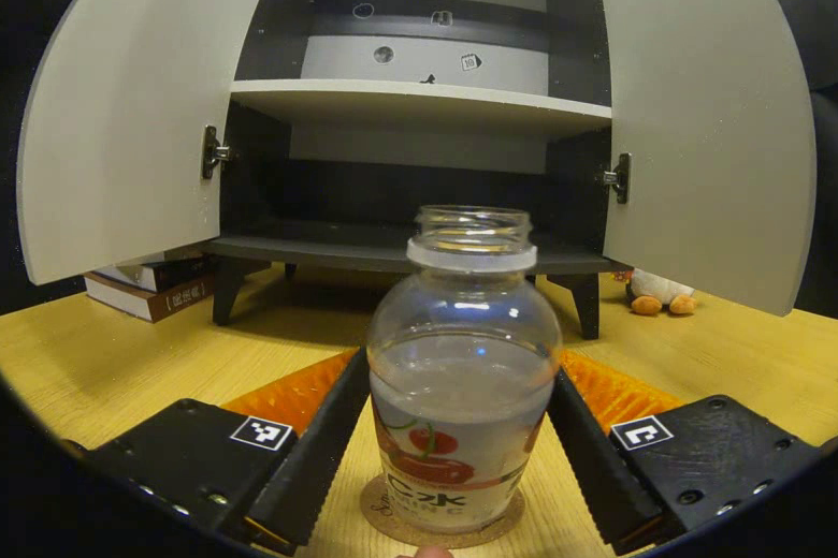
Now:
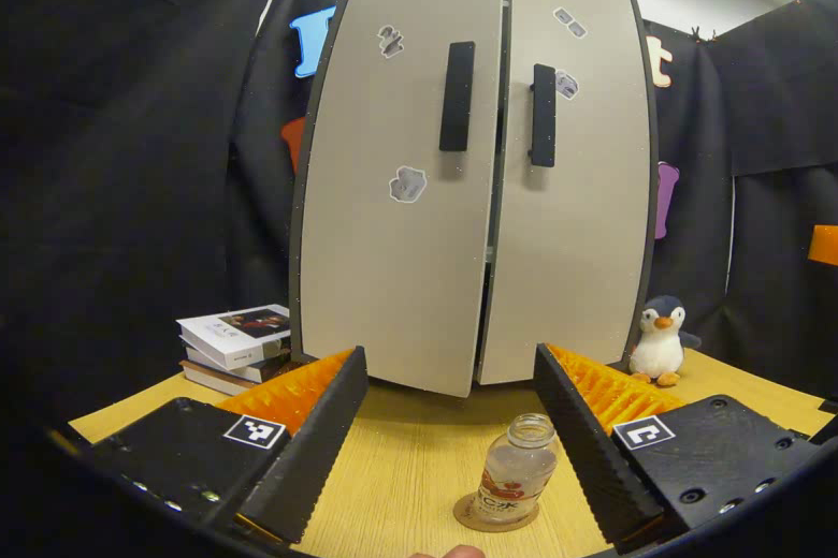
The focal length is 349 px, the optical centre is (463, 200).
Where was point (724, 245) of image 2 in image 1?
hidden
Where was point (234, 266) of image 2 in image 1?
hidden
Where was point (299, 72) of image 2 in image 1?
hidden
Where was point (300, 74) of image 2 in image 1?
hidden
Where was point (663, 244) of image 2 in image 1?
hidden
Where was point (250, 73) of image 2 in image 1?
hidden
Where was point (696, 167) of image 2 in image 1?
hidden
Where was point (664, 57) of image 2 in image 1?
out of view
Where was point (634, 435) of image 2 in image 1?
on the gripper
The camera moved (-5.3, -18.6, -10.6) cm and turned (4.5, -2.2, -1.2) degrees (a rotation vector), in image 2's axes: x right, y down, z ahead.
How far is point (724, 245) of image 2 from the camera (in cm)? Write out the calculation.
Same point in image 1: hidden, so can't triangulate
Estimated depth ~ 97.7 cm
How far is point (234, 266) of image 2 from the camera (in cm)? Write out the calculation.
Same point in image 1: hidden, so can't triangulate
Estimated depth ~ 95.2 cm
